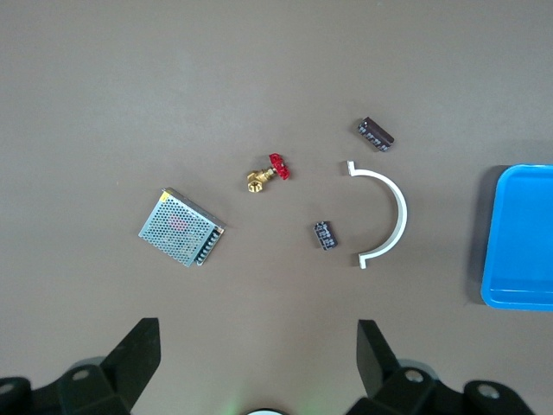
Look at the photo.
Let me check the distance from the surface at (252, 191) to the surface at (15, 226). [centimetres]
48.0 cm
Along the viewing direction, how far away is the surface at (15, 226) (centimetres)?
65.3 cm
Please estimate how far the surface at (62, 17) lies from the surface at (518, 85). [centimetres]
79.5 cm
